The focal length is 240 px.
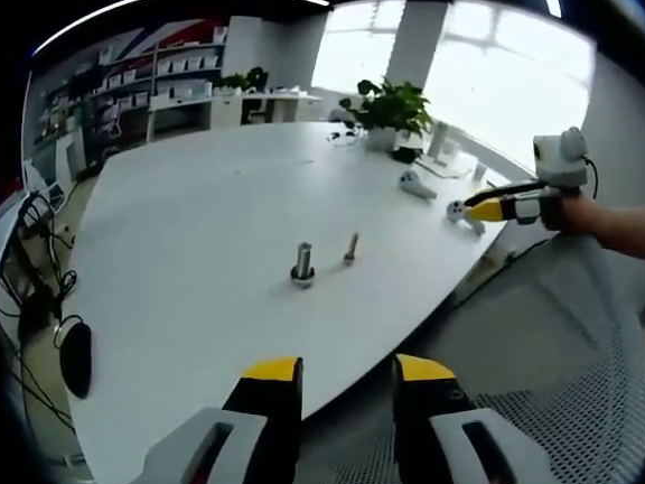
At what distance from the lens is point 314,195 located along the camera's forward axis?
57.5 cm

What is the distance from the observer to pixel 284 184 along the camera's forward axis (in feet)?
1.98

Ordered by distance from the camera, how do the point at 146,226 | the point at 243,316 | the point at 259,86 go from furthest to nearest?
the point at 259,86, the point at 146,226, the point at 243,316

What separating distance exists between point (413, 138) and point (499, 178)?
2.937ft

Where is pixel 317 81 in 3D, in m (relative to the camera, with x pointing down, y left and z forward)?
(-3.033, 0.161, 3.745)

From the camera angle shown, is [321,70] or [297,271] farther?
[321,70]

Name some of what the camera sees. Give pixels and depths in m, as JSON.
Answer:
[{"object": "table", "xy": [194, 203], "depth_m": 0.484}, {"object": "stud", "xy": [302, 260], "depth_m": 0.326}, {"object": "thinner bolt", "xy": [351, 247], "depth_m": 0.399}]

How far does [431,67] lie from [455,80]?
1.070ft

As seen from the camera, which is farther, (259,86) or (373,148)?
(259,86)

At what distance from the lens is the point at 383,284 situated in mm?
377

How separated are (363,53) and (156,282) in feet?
13.58

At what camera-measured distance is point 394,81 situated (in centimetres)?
240.7

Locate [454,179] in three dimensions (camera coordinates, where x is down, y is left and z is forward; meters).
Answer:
(-0.291, -0.590, 0.934)

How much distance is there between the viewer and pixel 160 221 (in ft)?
1.38

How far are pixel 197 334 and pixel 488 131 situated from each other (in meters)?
2.93

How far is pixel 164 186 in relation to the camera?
1.744 ft

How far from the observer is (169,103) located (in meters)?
2.03

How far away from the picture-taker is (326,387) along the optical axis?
235 mm
